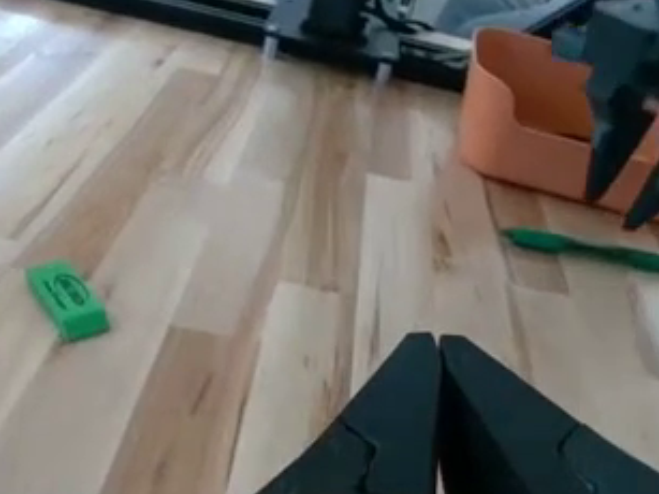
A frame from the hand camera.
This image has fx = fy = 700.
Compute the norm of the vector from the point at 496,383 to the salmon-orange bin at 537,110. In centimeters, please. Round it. 56 cm
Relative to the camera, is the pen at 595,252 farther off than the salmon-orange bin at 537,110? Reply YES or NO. NO
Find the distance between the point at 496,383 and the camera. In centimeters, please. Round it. 8 cm
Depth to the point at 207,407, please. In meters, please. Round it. 0.29 m
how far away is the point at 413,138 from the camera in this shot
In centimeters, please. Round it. 56 cm
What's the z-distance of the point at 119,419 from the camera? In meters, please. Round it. 0.28 m
